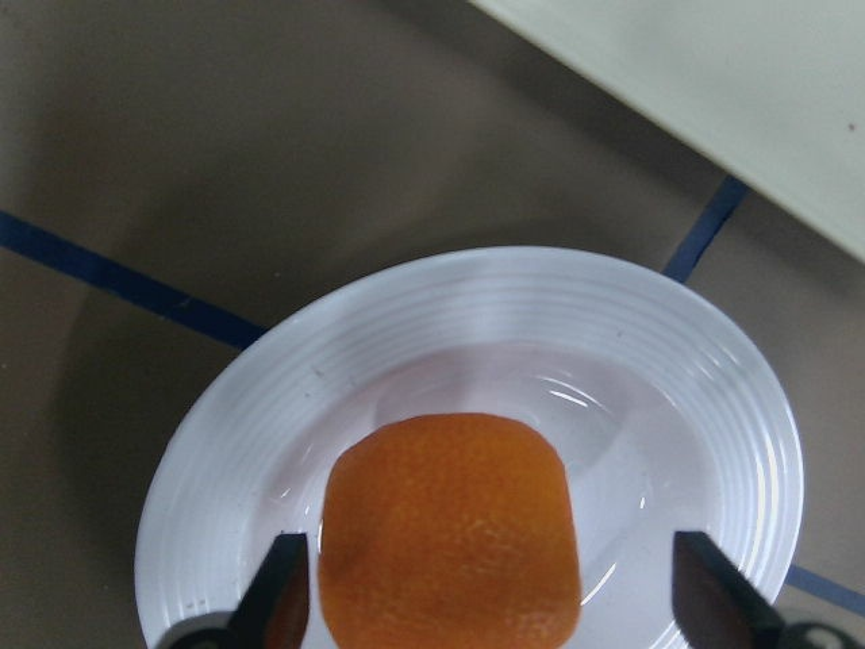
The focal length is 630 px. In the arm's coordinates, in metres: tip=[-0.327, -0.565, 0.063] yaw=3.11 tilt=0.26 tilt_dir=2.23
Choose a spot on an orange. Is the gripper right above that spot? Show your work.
Orange: at (449, 540)
Where the gripper would land: (484, 551)
Gap right in the image: about -0.009 m
Gap up in the image: about 0.007 m
Image right, in the arm's axes = (cos(yaw), sin(yaw)) = (cos(3.11), sin(3.11)) = (-1.000, 0.032)
Image up, in the arm's axes = (-sin(yaw), cos(yaw)) = (-0.032, -1.000)
Move = gap right * image right + gap up * image up = -0.009 * (-1.000, 0.032) + 0.007 * (-0.032, -1.000) = (0.009, -0.007) m
Goal = tip + move = (-0.327, -0.565) + (0.009, -0.007) = (-0.318, -0.572) m
Distance to move = sqrt(0.009^2 + (-0.007)^2) = 0.011 m
Lined up (within 0.02 m)? 0.011 < 0.02, so yes
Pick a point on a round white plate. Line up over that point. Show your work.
Round white plate: at (658, 404)
Where the gripper would land: (484, 551)
Gap right in the image: about 0.070 m
Gap up in the image: about 0.014 m
Image right, in the arm's axes = (cos(yaw), sin(yaw)) = (cos(3.11), sin(3.11)) = (-1.000, 0.032)
Image up, in the arm's axes = (-sin(yaw), cos(yaw)) = (-0.032, -1.000)
Move = gap right * image right + gap up * image up = 0.070 * (-1.000, 0.032) + 0.014 * (-0.032, -1.000) = (-0.070, -0.012) m
Goal = tip + move = (-0.327, -0.565) + (-0.070, -0.012) = (-0.397, -0.577) m
Distance to move = sqrt((-0.070)^2 + (-0.012)^2) = 0.071 m
Lined up already (within 0.02 m)? 0.071 >= 0.02, so no
